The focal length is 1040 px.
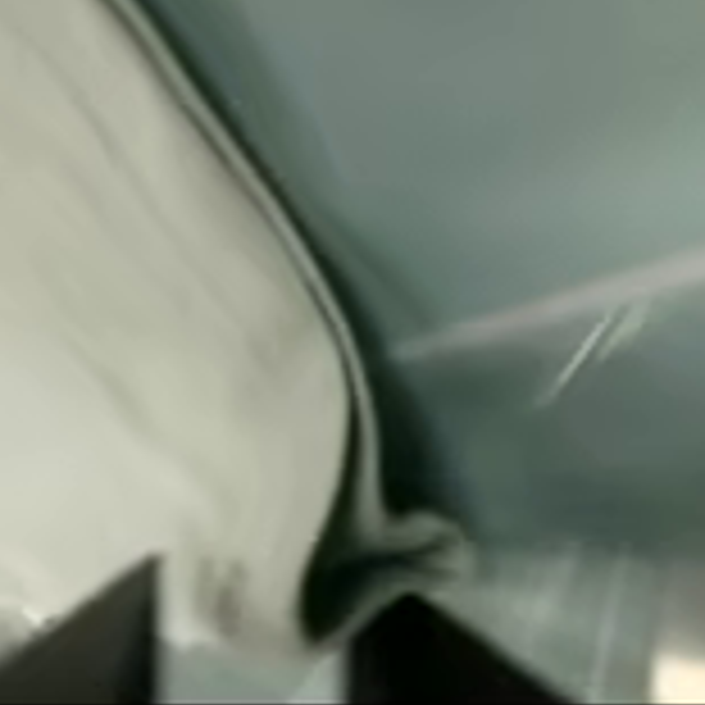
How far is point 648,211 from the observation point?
0.397 ft

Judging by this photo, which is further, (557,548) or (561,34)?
(557,548)

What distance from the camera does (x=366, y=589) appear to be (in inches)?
7.21

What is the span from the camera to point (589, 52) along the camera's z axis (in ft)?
0.37

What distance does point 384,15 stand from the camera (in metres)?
0.12

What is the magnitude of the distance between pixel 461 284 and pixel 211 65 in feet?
0.15

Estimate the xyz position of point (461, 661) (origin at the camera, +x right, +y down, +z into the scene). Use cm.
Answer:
(1.5, 4.3, 14.5)

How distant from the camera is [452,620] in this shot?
162 millimetres

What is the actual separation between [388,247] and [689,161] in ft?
0.14

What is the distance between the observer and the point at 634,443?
5.70 inches

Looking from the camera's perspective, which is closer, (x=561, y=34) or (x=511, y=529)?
(x=561, y=34)

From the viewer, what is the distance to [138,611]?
0.529 feet

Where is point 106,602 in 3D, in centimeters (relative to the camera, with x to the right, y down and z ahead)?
(-3.9, 4.0, 16.1)

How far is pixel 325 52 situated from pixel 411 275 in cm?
3.3

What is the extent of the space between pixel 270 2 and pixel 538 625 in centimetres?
11.5

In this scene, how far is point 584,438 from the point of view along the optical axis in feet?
0.49

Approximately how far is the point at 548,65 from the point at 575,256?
2.5 cm

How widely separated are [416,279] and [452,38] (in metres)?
0.04

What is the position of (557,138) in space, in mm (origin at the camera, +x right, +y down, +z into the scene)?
(23, -24, 121)

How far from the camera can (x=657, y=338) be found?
132 millimetres
